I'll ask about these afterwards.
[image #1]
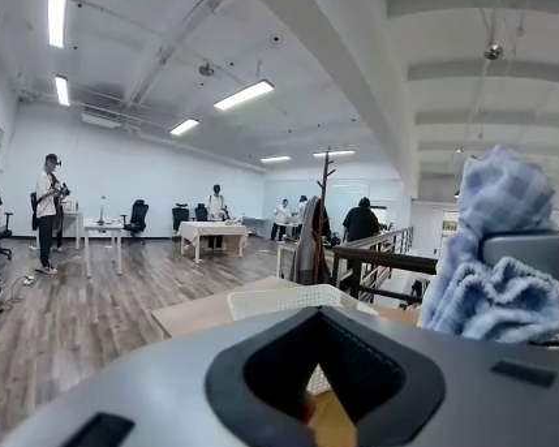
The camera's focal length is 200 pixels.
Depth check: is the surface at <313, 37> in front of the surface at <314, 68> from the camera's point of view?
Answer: Yes
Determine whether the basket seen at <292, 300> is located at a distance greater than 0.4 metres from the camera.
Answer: Yes
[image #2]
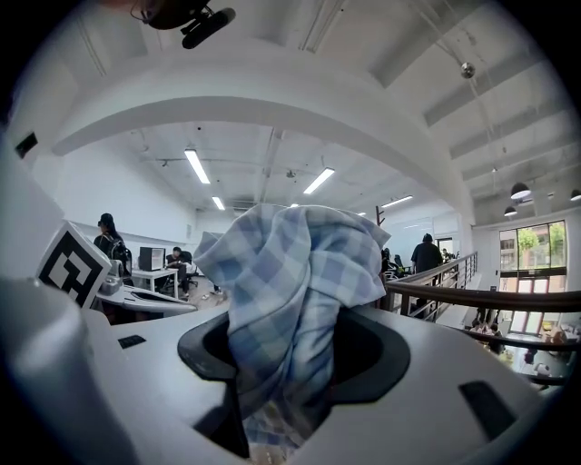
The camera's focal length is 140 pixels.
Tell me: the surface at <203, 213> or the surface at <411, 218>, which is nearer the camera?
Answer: The surface at <411, 218> is closer.
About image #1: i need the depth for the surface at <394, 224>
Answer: 5.08 metres or so.
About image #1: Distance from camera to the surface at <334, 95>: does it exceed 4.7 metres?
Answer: No
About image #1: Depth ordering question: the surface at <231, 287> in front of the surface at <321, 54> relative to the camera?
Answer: No
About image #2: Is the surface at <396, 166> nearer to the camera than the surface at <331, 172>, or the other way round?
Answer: Going with the surface at <396, 166>.
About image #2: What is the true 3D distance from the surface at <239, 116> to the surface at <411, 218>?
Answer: About 5.95 metres apart.
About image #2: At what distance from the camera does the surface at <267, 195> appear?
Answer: Roughly 5.29 metres from the viewpoint.
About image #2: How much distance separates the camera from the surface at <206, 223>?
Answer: Somewhere near 5.40 metres.
